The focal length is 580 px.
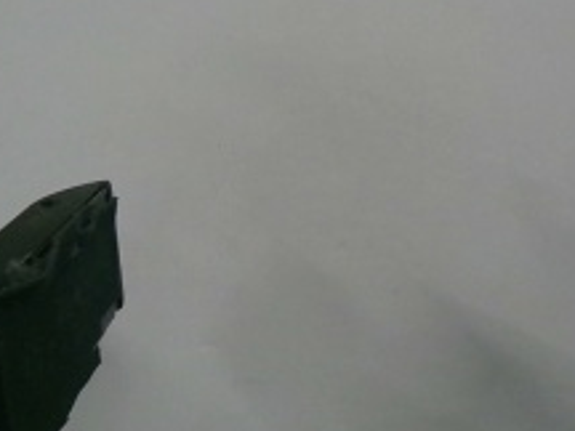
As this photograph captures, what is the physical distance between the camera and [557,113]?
154 millimetres

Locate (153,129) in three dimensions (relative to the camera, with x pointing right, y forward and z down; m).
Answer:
(-0.036, 0.155, -0.023)

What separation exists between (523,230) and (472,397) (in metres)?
0.042

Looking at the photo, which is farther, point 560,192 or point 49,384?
point 560,192

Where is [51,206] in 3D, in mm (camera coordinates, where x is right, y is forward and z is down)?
(-33, 83, -1)

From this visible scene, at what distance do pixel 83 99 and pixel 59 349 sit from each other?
0.102 metres

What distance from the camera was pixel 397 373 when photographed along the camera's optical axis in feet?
0.404

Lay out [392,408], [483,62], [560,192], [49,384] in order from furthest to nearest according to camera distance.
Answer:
[483,62], [560,192], [392,408], [49,384]

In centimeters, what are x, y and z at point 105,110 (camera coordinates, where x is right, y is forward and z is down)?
(-5.0, 15.9, -2.9)

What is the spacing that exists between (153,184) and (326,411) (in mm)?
69

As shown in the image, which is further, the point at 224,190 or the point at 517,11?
the point at 517,11

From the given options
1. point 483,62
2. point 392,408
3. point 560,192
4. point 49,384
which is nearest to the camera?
point 49,384

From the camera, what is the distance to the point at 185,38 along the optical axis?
0.171 meters

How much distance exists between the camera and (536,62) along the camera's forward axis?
163 mm

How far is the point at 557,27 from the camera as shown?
17.0 cm

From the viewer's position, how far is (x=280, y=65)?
0.543 ft

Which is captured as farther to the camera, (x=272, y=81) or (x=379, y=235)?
(x=272, y=81)

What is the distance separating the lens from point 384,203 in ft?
0.468

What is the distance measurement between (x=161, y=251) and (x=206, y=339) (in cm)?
2.4

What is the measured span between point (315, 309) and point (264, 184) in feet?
0.114

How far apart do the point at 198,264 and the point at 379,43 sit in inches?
3.34

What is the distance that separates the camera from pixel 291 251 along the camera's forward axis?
137mm

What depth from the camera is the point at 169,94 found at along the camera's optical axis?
0.161 metres
